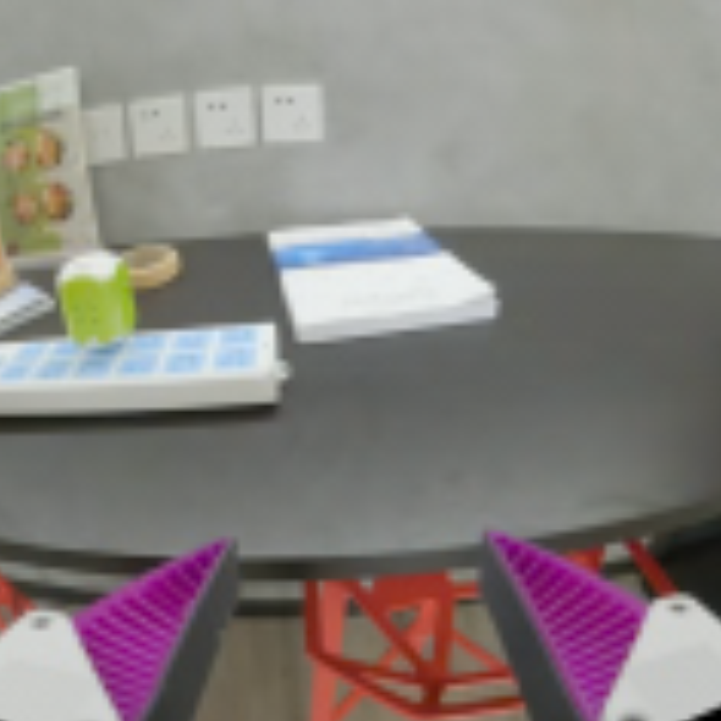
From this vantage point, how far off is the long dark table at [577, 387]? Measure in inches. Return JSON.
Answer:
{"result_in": 17.6}
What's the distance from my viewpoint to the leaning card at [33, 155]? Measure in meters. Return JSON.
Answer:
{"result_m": 0.660}
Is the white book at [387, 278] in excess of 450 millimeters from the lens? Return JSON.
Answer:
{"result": true}
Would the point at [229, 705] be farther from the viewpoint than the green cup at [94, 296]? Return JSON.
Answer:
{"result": true}
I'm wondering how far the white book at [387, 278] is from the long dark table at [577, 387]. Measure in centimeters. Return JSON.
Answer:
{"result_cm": 25.6}
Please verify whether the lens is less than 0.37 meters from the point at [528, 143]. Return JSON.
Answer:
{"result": false}
